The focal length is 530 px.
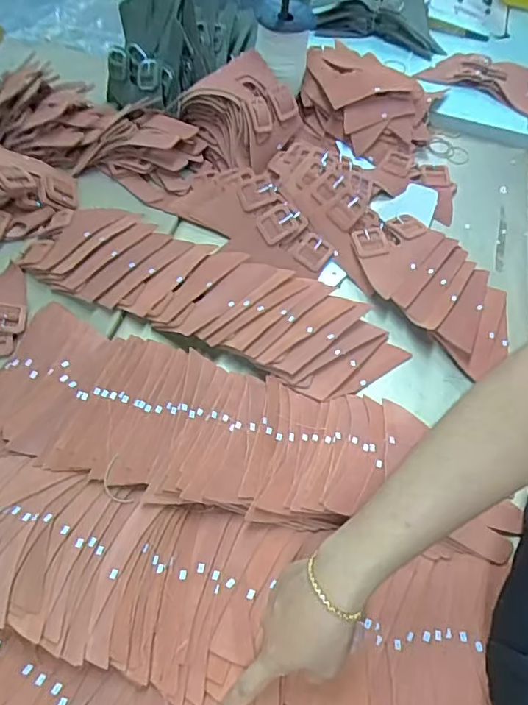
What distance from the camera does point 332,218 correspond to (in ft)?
2.525

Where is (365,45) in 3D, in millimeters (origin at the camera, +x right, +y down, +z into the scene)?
(201, -611, 1055)

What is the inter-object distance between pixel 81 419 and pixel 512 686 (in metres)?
0.444

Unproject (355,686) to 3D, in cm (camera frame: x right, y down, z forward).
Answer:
(7.5, 27.4, 43.5)

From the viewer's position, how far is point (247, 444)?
0.543 meters

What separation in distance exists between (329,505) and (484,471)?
0.196m

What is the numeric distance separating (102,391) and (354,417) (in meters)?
0.277

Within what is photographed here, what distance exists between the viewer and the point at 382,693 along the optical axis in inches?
17.37

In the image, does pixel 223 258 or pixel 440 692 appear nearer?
pixel 440 692

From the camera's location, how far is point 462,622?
498mm

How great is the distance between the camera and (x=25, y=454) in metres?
0.545

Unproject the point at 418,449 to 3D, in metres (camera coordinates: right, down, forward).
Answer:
(0.107, 0.067, 0.367)

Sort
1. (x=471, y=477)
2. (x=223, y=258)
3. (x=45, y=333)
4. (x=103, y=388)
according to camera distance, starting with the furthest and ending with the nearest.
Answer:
(x=223, y=258) > (x=45, y=333) > (x=103, y=388) > (x=471, y=477)

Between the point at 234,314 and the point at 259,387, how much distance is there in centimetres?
11.1

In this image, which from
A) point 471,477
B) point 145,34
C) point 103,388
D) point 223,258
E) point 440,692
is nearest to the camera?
point 471,477

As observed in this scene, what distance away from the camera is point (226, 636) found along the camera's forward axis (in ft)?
1.484

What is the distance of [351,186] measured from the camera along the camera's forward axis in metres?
0.781

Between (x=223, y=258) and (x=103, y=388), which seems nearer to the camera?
(x=103, y=388)

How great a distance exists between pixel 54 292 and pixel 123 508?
32.5cm

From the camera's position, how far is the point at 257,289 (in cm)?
68.5

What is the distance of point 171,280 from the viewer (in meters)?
0.701

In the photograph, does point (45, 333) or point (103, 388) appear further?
point (45, 333)

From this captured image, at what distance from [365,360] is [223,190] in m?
0.328
